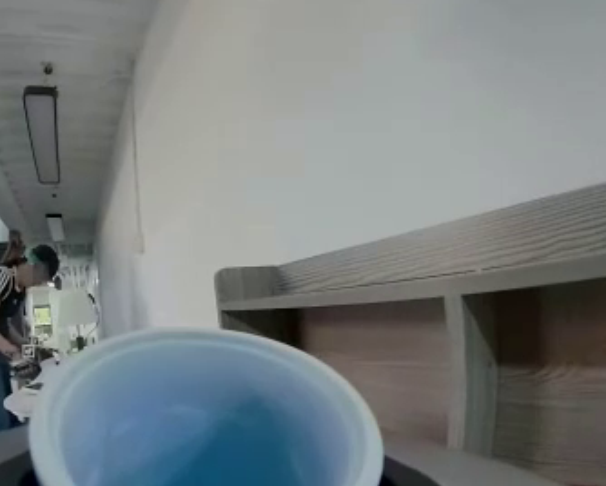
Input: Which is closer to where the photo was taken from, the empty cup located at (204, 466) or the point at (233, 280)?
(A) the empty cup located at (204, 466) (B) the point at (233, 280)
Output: A
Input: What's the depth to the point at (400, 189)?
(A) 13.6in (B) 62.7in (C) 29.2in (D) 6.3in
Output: A
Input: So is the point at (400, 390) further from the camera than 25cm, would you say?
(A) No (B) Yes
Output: B
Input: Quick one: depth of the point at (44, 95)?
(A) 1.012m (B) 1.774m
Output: A
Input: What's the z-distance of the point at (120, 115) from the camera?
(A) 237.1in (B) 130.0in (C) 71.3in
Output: C
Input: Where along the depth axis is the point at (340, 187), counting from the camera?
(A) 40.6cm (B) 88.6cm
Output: A
